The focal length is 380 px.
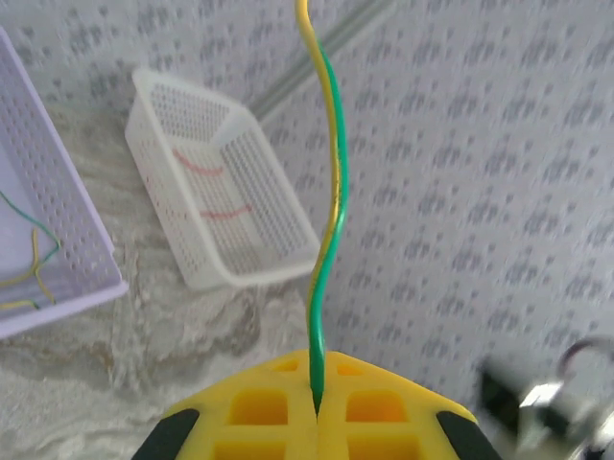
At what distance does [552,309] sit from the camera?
598 mm

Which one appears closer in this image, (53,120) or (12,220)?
(12,220)

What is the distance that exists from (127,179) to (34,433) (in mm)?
337

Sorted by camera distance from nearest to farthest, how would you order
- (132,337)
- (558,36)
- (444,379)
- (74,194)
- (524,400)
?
(524,400) < (74,194) < (132,337) < (558,36) < (444,379)

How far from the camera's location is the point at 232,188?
71.8 cm

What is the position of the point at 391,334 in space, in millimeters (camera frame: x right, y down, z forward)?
(154, 201, 724)

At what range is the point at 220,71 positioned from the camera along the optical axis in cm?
66.1

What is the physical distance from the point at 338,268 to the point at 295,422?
71.1 cm

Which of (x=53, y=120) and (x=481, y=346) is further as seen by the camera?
(x=481, y=346)

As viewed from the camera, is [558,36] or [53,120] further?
[558,36]

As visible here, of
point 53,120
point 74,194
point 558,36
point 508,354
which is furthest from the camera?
point 508,354

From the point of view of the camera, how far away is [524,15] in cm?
58.4

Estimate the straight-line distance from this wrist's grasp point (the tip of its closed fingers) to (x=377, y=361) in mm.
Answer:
699

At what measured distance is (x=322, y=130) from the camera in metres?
0.761

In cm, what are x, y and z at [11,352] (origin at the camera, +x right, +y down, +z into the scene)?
(-27.0, 11.0, 33.6)

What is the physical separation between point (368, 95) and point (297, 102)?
15.5 centimetres

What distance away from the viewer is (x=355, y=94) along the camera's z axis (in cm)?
72.3

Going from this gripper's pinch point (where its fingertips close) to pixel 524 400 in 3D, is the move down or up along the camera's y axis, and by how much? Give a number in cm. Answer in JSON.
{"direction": "down", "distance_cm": 6.5}

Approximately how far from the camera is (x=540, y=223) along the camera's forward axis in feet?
1.957

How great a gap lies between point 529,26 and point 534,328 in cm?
48.2

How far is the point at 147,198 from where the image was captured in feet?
1.823

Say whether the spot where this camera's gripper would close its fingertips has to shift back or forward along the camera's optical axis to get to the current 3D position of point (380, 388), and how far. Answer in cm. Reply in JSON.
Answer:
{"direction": "back", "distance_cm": 2.2}

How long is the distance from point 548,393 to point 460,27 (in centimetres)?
61.1

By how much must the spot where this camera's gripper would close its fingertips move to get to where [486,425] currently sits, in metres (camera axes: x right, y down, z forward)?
(0.114, 0.093, 0.151)

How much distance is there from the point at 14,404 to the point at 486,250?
647 mm

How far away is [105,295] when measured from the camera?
0.341 m

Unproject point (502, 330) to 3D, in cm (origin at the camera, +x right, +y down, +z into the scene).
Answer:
(32.3, 16.9, 63.4)
